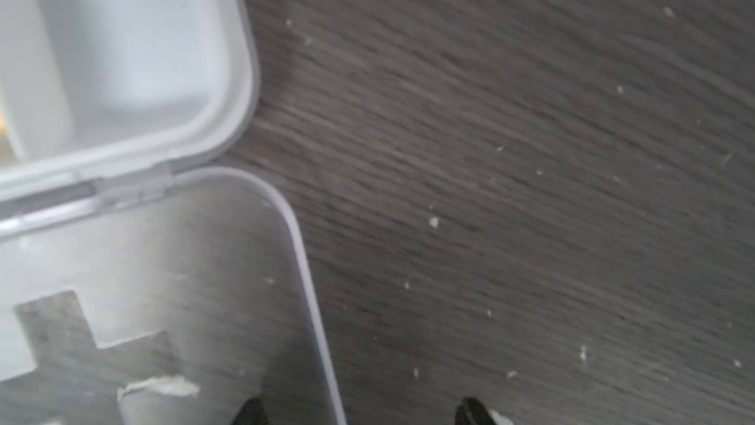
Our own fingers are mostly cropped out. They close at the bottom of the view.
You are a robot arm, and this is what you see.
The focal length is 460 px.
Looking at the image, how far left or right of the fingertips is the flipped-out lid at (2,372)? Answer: Left by 7 centimeters.
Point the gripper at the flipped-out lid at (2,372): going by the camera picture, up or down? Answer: Up.
